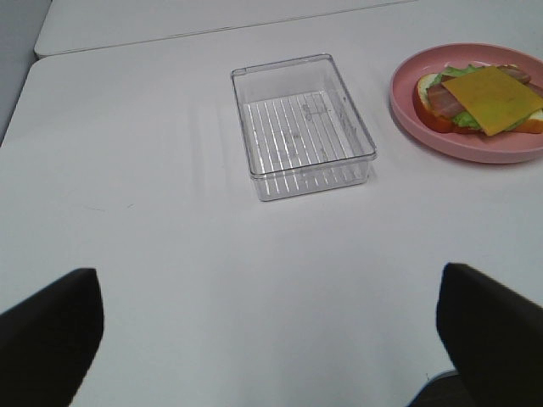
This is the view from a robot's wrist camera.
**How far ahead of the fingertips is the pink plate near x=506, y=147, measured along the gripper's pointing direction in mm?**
roughly 352 mm

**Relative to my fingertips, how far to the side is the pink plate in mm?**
270 mm right

